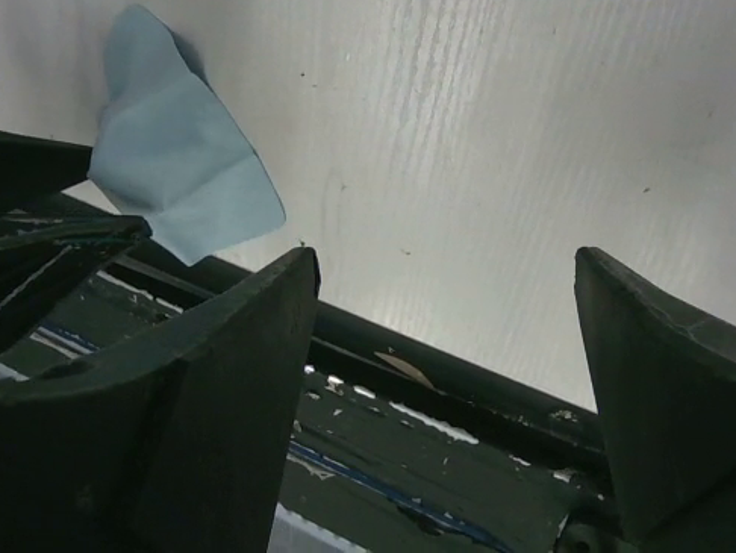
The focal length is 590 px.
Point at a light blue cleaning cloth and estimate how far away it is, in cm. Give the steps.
Position in the image: (174, 162)
Endpoints: (104, 69), (230, 244)
Span in pixels = √((230 − 104)² + (244 − 69)²) = 216 px
Physical span ≈ 10.4 cm
Distance from the camera = focal length × physical span / span in pixels = 590 × 10.4 / 216 = 28.4 cm
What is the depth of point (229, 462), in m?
0.090
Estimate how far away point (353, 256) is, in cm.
27.3
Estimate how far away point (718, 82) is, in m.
0.194
